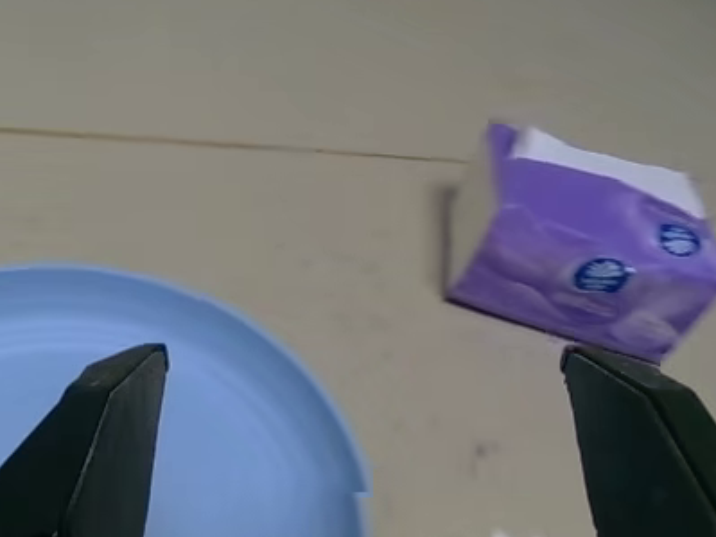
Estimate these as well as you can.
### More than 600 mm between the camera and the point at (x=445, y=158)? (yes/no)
No.

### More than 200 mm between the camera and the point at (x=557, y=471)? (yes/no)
Yes.

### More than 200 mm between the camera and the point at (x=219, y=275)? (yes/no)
Yes.

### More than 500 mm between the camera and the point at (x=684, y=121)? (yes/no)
Yes.

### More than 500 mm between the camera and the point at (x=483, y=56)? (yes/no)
Yes.

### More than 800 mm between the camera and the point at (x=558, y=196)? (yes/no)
No.

